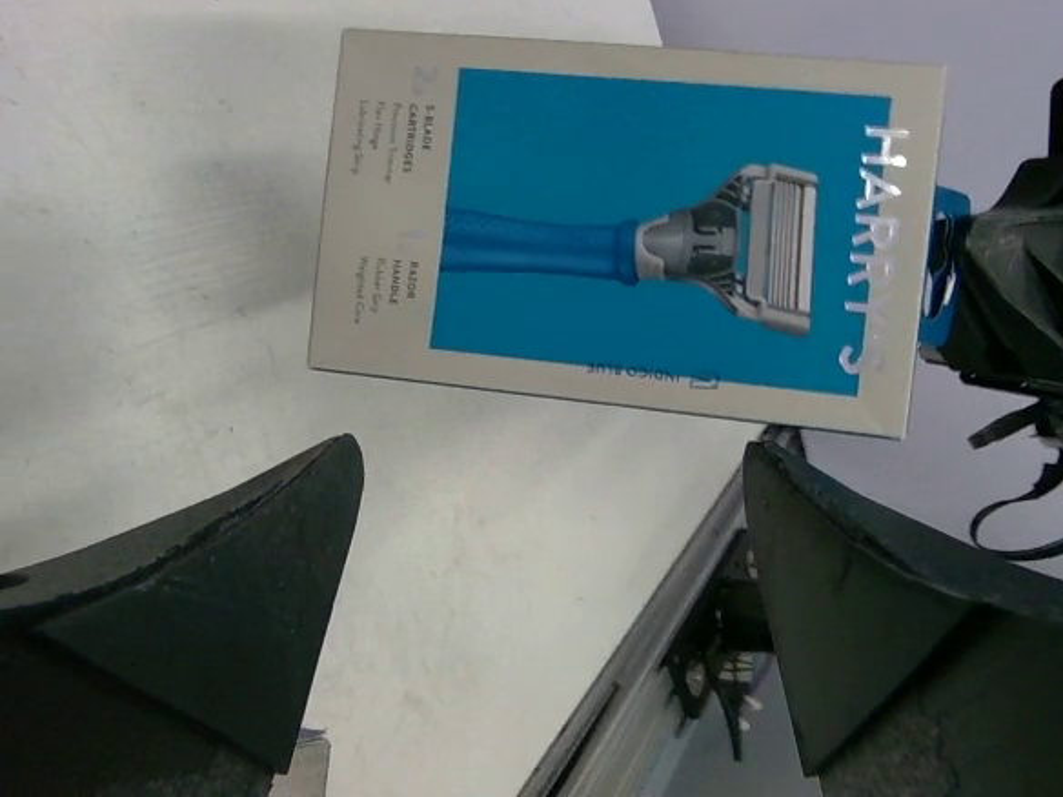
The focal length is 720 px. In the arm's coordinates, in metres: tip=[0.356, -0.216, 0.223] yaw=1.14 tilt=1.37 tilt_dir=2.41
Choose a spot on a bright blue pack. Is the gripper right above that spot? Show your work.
Bright blue pack: at (625, 224)
Going straight down, the gripper lands at: (96, 510)
Gap right in the image ≈ 0.050 m
Gap up in the image ≈ 0.080 m
Image right, in the arm's axes = (cos(yaw), sin(yaw)) = (cos(1.14), sin(1.14)) = (0.418, 0.909)
Image up, in the arm's axes = (-sin(yaw), cos(yaw)) = (-0.909, 0.418)
Move = gap right · image right + gap up · image up = 0.050 · (0.418, 0.909) + 0.080 · (-0.909, 0.418) = (-0.052, 0.079) m
Target = tip + move = (0.356, -0.216) + (-0.052, 0.079) = (0.304, -0.137) m
Distance to move = √((-0.052)² + 0.079²) = 0.095 m
Lined up (within 0.02 m)? 0.095 ≥ 0.02, so no
